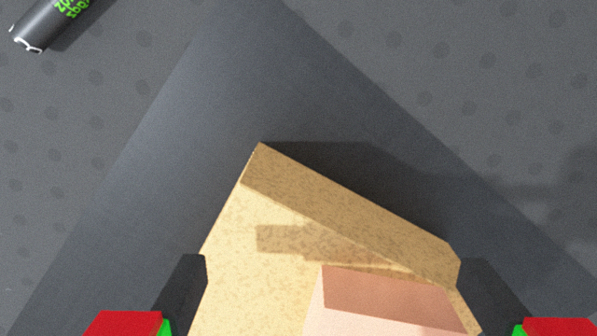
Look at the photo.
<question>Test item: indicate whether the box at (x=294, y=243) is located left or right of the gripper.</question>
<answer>left</answer>
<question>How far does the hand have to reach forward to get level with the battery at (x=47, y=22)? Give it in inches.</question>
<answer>2.6 inches</answer>
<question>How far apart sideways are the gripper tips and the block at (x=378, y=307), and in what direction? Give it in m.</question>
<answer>right 0.018 metres</answer>
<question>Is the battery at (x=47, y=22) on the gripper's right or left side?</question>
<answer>left</answer>
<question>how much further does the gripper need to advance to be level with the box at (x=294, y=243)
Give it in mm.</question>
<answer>20 millimetres</answer>
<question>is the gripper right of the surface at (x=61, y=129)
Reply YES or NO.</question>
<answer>YES</answer>
